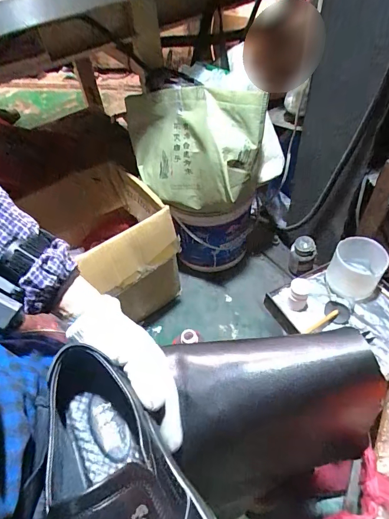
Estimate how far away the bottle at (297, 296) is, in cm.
63.9
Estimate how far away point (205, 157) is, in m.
0.711
